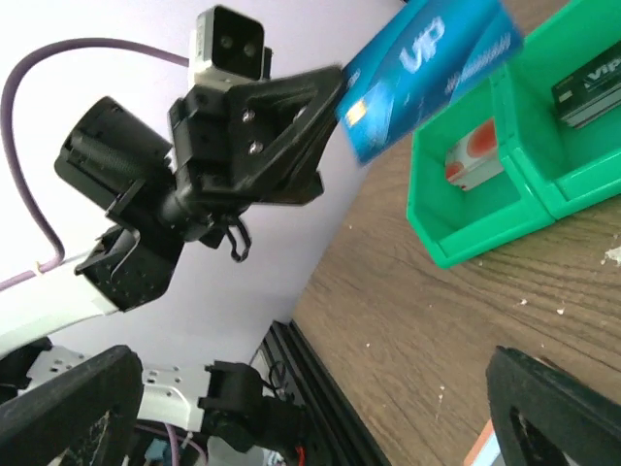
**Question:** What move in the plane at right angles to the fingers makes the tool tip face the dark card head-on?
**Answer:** Right by 25.5 centimetres, up by 4.7 centimetres

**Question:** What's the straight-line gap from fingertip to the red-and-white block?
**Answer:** 39.2 centimetres

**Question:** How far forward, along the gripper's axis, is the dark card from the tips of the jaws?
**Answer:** 30.0 centimetres

